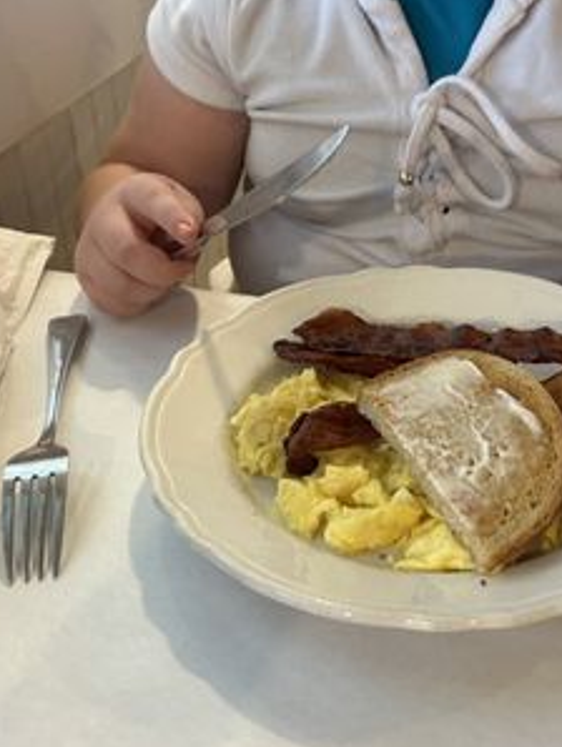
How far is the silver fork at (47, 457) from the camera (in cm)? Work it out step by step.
Opposite edges: (54, 317), (25, 583)
True size ≈ 13.3 cm
Size in pixels = √((54 - 25)² + (583 - 317)²) = 268 px
Focal length ≈ 1130 px
Depth = focal length × true size / size in pixels = 1130 × 13.3 / 268 = 56.1 cm
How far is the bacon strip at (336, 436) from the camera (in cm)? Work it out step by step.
Opposite edges: (285, 474), (376, 430)
True size ≈ 5.0 cm
Size in pixels = √((376 - 285)² + (474 - 430)²) = 101 px
Depth = focal length × true size / size in pixels = 1130 × 5.0 / 101 = 55.9 cm
